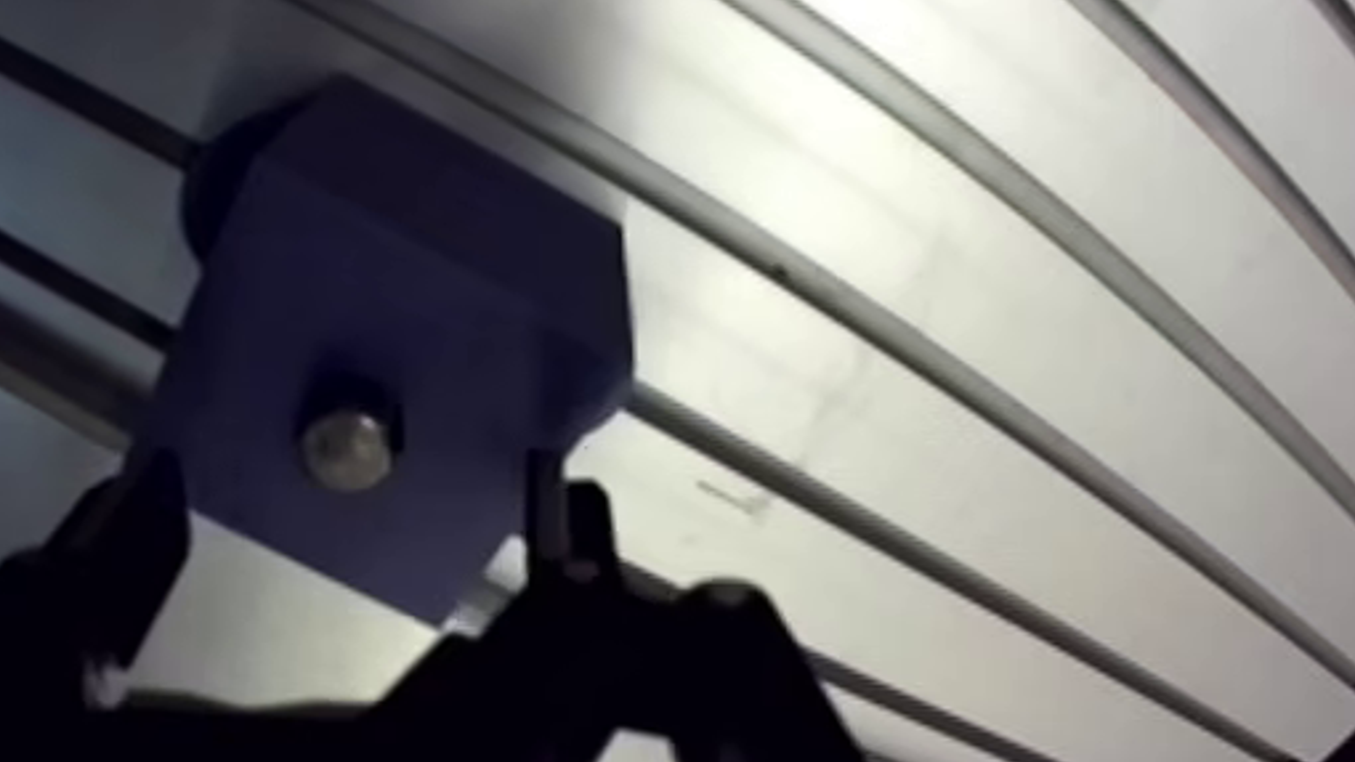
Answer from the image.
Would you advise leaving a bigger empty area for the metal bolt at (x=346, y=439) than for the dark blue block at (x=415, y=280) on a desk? No
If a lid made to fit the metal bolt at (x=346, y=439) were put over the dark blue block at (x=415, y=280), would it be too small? Yes
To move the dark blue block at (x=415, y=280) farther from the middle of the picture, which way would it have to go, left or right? Left
